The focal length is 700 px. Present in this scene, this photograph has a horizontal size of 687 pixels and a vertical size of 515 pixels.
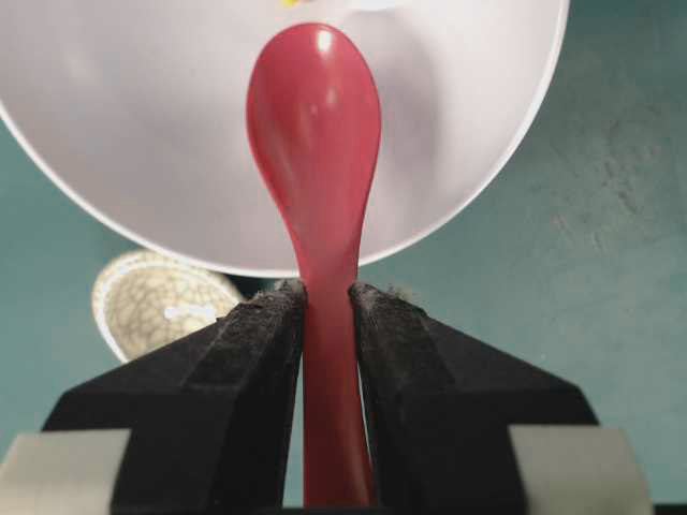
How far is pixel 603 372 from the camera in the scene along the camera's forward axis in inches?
13.06

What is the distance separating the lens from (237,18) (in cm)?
24.2

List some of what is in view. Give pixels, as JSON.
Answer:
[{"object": "pink-red spoon", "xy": [317, 118]}]

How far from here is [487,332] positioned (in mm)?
324

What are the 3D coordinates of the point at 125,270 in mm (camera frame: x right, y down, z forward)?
(-88, 2, 287)

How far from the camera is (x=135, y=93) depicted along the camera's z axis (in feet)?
0.77

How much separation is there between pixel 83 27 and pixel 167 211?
0.06 meters

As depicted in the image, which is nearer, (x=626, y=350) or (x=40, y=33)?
(x=40, y=33)

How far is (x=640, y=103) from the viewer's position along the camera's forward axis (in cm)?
25.9

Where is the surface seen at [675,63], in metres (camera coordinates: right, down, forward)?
(0.120, -0.073, 0.249)

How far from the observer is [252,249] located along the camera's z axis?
237mm

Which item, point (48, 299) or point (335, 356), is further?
point (48, 299)

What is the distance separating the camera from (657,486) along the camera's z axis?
1.218 feet

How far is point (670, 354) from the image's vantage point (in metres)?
0.32

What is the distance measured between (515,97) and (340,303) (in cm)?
8.7

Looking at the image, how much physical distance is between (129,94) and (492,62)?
0.12 m

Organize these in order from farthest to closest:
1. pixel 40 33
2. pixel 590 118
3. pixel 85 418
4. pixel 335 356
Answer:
pixel 590 118 → pixel 40 33 → pixel 335 356 → pixel 85 418

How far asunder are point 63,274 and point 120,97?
4.95 inches
